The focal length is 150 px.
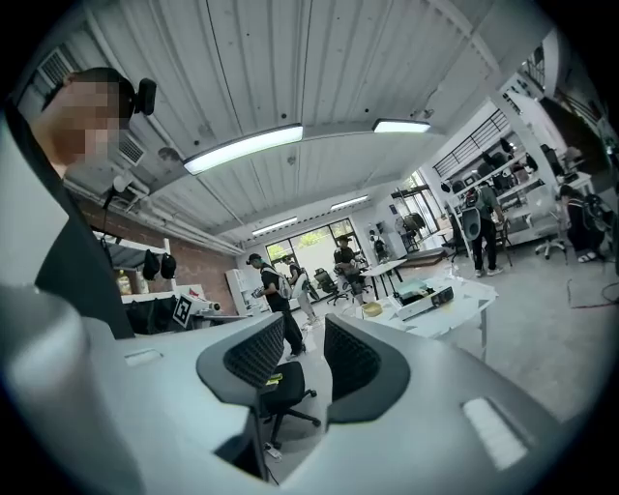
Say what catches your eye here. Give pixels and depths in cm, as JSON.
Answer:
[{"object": "stove", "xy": [427, 302], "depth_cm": 62.4}]

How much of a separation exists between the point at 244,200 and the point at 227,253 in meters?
2.383

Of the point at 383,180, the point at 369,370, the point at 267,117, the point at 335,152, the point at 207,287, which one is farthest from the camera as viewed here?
the point at 383,180

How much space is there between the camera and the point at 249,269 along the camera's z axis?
4419mm

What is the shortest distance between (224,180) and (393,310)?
8.299 ft

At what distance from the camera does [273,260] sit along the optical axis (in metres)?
4.410

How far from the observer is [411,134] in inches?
83.24

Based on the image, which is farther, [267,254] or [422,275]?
[267,254]

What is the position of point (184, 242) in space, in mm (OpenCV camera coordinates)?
(-2357, -32, 2326)

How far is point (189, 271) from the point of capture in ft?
7.291

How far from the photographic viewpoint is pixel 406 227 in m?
4.612

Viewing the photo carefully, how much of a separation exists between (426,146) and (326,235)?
12.098 feet

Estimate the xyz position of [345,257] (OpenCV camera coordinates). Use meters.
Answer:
(0.751, 0.271, 2.826)

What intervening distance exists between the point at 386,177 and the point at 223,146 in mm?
4159

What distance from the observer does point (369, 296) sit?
3292 millimetres

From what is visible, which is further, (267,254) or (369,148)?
(267,254)

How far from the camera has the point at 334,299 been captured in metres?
4.084

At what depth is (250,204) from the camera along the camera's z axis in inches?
112.90
